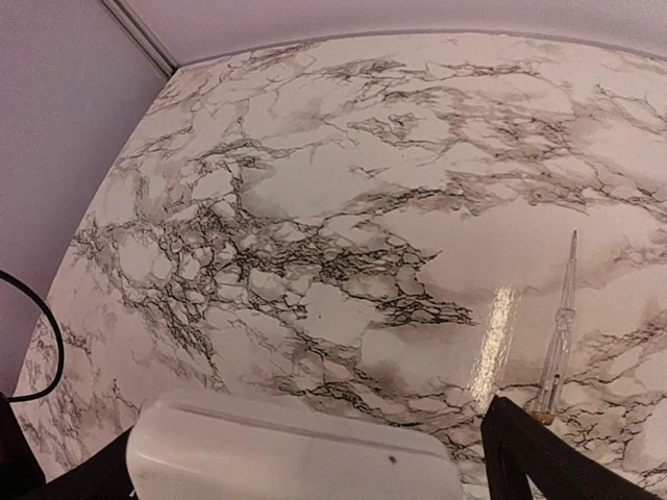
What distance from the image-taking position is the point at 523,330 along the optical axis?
205 mm

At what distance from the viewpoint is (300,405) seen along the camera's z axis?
0.237 metres

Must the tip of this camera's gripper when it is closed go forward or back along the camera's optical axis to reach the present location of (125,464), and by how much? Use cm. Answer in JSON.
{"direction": "back", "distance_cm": 3.4}

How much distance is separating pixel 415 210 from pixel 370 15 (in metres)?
0.304

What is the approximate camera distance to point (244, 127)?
1.306 feet

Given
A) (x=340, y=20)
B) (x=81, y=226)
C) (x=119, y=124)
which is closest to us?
(x=340, y=20)

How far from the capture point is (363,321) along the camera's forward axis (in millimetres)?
249

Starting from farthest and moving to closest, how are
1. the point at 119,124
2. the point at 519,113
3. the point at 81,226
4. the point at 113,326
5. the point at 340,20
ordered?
the point at 119,124
the point at 81,226
the point at 340,20
the point at 113,326
the point at 519,113

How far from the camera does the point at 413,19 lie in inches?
15.00

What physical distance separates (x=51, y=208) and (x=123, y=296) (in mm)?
282

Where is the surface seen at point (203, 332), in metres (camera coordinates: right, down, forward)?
(-0.106, 0.074, 0.294)

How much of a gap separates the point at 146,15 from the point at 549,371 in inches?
29.39

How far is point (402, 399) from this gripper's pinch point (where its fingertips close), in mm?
139

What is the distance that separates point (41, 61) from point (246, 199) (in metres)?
0.462

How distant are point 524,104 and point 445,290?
191 mm

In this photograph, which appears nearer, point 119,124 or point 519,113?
point 519,113

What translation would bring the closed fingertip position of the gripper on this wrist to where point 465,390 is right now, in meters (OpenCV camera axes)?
(0.086, 0.039, 0.109)

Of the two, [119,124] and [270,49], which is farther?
[119,124]

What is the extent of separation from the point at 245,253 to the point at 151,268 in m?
0.124

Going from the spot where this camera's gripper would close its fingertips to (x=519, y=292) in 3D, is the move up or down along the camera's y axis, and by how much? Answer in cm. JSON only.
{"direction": "up", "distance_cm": 2.1}

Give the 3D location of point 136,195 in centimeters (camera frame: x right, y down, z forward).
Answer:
(-25.2, -6.9, 43.0)

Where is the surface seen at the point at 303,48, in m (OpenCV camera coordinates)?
(-0.029, -0.269, 0.436)

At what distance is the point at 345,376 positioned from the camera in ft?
0.774

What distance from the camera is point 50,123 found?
44.5 cm

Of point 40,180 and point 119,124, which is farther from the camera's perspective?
point 119,124

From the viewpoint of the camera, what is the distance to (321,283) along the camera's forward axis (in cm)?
27.4

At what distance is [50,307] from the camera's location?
0.414m
